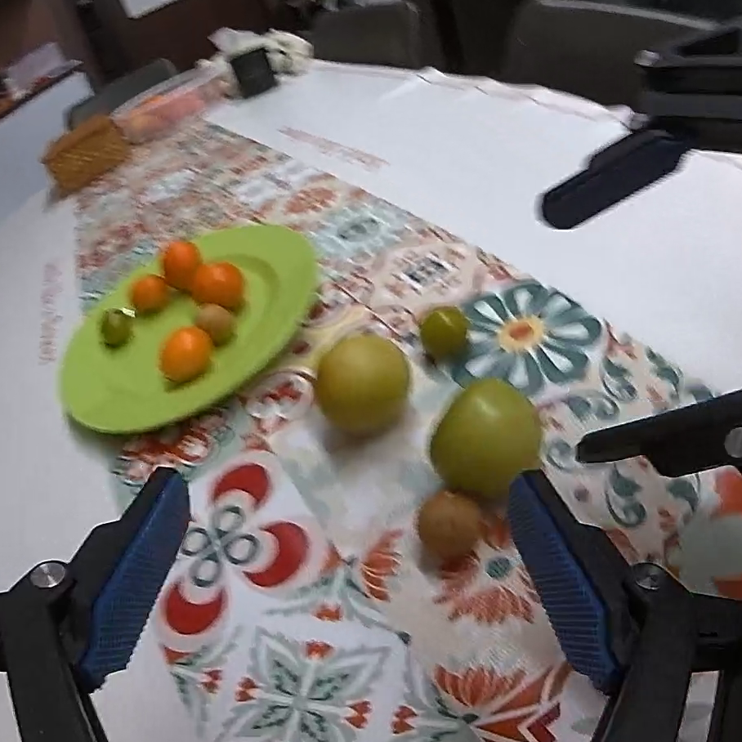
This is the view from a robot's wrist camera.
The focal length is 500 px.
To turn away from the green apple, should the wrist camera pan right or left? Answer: Left.
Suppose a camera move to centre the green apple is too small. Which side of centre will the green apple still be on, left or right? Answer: Right.
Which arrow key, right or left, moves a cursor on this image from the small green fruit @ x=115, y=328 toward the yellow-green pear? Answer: Right.
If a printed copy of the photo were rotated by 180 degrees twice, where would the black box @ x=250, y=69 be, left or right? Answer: Left.
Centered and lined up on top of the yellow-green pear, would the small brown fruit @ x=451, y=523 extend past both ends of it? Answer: No.
